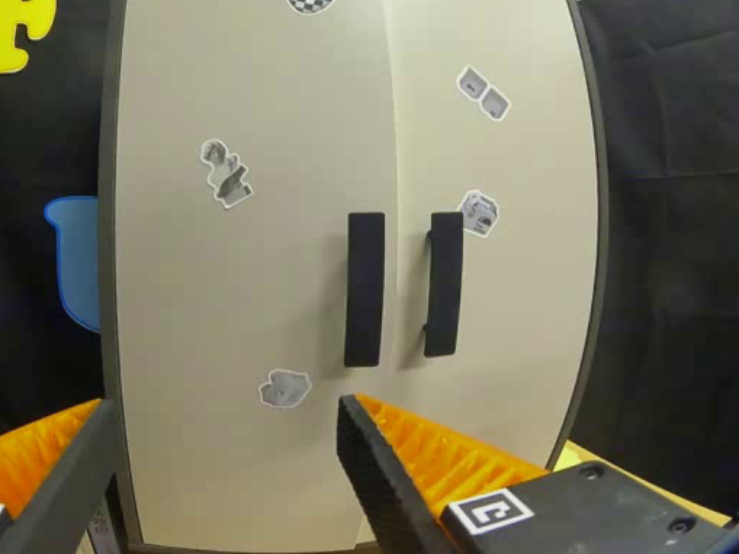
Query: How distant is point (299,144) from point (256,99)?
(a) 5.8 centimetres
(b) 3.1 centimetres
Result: a
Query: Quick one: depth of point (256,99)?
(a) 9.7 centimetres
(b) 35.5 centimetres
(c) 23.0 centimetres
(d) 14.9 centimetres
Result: b
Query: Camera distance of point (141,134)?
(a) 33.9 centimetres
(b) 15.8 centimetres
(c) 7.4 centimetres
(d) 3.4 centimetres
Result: a
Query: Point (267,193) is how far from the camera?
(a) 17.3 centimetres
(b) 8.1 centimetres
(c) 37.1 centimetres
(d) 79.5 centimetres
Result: c
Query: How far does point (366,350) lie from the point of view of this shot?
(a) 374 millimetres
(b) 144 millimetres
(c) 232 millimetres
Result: a
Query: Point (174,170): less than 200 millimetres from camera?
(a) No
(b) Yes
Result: a
